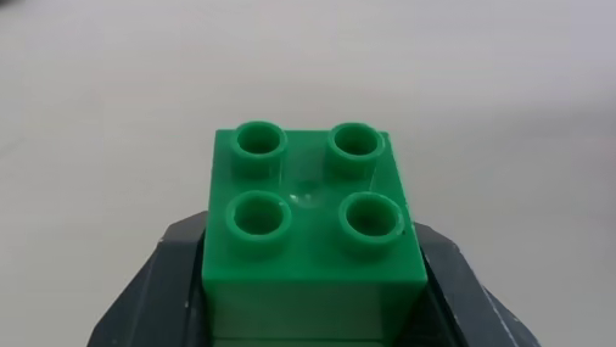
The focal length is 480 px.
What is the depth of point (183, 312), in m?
0.063
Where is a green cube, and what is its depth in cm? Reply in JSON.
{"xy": [314, 275], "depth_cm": 6.7}
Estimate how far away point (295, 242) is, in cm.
7.1
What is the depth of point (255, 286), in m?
0.068
